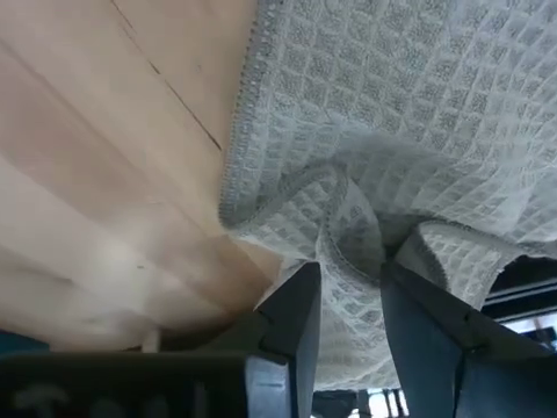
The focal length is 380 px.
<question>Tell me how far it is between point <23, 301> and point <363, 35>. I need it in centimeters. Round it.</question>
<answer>approximately 22 cm</answer>
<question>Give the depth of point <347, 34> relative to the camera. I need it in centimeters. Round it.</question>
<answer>approximately 10 cm</answer>
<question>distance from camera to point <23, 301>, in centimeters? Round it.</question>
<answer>approximately 22 cm</answer>
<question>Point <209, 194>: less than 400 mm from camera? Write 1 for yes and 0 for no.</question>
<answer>1</answer>
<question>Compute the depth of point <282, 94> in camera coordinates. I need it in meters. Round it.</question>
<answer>approximately 0.11 m</answer>
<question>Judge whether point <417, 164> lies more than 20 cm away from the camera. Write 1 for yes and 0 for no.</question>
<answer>0</answer>
